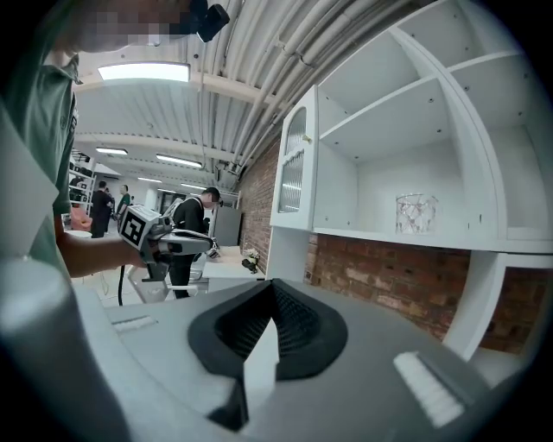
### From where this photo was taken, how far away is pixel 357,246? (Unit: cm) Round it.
54 centimetres

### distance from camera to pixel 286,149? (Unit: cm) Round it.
63 centimetres

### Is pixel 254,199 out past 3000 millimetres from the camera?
no

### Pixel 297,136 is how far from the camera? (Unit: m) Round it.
0.55 metres

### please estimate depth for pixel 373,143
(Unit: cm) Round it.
37 centimetres

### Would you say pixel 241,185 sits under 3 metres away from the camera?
no

